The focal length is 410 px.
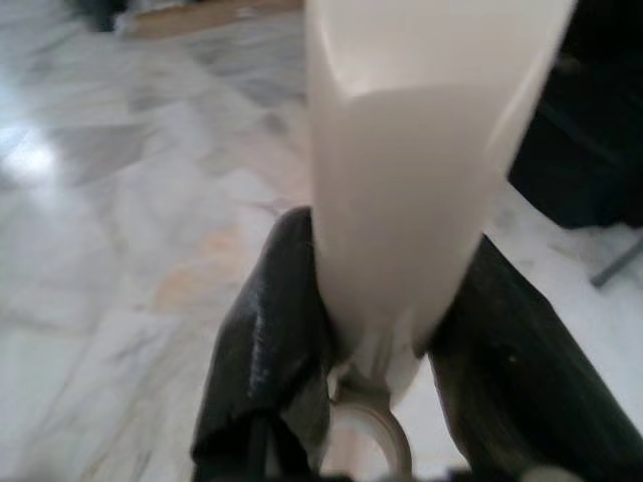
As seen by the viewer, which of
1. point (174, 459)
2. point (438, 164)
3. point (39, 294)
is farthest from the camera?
point (39, 294)

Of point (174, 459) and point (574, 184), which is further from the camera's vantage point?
point (574, 184)

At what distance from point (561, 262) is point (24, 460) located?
114.8cm

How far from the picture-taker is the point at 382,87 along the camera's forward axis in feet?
0.205

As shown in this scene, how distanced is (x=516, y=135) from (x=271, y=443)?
67 millimetres

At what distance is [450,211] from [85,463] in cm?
89.2

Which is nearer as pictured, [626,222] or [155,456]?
[155,456]

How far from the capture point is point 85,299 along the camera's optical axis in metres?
0.892

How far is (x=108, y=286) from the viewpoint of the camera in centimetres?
91.2

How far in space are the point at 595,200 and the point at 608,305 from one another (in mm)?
231

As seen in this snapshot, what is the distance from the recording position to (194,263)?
3.094 feet

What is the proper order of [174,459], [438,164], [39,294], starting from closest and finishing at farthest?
1. [438,164]
2. [174,459]
3. [39,294]

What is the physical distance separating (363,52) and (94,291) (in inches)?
39.19

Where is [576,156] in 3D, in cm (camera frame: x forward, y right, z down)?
(87.9, 55.2, -17.4)

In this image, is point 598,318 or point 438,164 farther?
point 598,318

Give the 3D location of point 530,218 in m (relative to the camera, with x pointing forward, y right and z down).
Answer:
(1.012, 0.522, -0.045)

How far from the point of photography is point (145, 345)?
0.831 m

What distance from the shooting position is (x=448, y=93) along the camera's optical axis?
60 mm

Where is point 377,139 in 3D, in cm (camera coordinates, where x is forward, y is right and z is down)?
(6.8, 0.9, -1.6)

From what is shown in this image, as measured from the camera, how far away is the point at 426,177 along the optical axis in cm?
6.8

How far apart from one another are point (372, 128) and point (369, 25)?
1.5cm

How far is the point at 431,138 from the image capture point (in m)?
0.064

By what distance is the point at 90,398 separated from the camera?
78.4 cm
